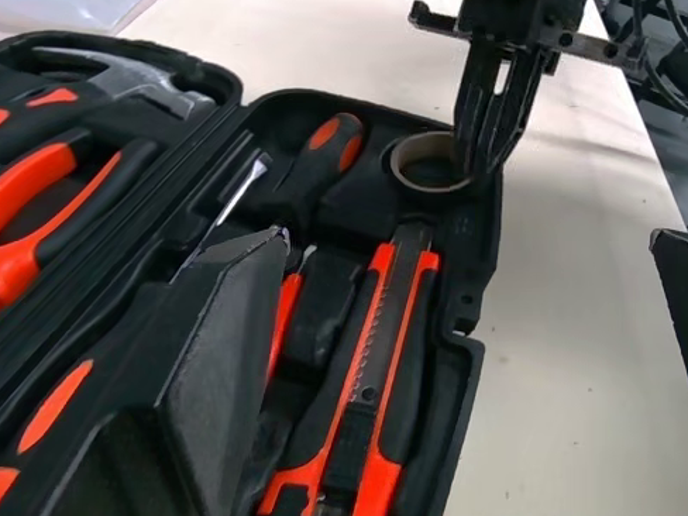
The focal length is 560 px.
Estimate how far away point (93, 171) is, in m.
0.249
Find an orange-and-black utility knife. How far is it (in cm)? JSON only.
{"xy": [334, 480], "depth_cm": 16.4}
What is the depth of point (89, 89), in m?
0.279
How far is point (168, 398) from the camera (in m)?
0.058
